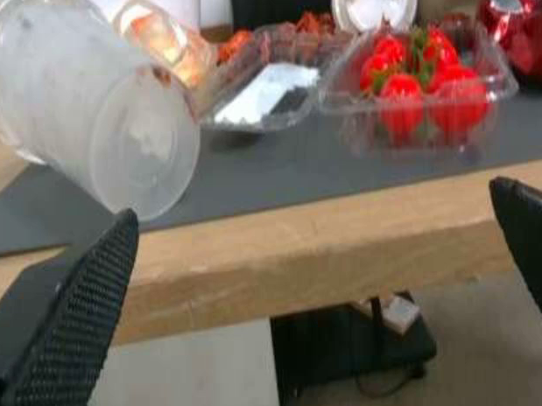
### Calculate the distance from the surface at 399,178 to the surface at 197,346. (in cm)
Straight line: 83.1 centimeters.

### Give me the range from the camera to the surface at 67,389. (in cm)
8.3 centimeters from the camera.

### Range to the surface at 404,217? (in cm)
Its depth is about 18.0 centimeters.

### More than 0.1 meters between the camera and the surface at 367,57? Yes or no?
yes

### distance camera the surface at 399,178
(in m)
Roughly 0.205 meters from the viewpoint.

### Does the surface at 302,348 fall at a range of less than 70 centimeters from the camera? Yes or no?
no

